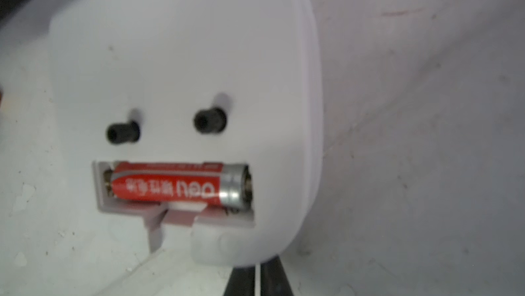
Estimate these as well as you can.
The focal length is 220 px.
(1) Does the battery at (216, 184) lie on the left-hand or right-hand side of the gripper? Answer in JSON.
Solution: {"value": "left"}
